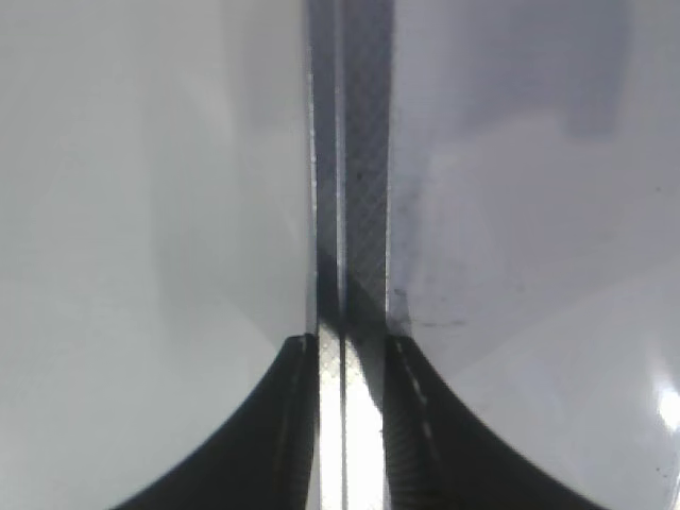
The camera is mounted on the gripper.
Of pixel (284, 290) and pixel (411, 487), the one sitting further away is pixel (284, 290).
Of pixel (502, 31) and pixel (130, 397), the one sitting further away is pixel (130, 397).
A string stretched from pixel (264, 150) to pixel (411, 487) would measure 2.7 in.
